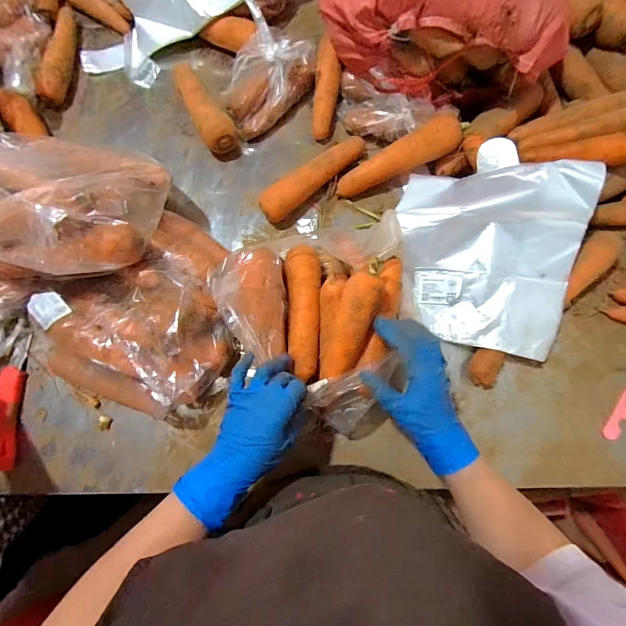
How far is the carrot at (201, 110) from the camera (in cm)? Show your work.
Opposite edges: (183, 62), (230, 156)
Actual size ≈ 17.1 cm
Size in pixels = sqrt((230 - 183)^2 + (156 - 62)^2) = 105 px
Focal length ≈ 360 px
Depth = focal length * actual size / size in pixels = 360 * 17.1 / 105 = 58.6 cm
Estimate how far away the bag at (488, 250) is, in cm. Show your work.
Opposite edges: (507, 139), (455, 344)
Actual size ≈ 30.3 cm
Size in pixels = sqrt((507 - 455)^2 + (344 - 139)^2) = 211 px
Depth = focal length * actual size / size in pixels = 360 * 30.3 / 211 = 51.7 cm
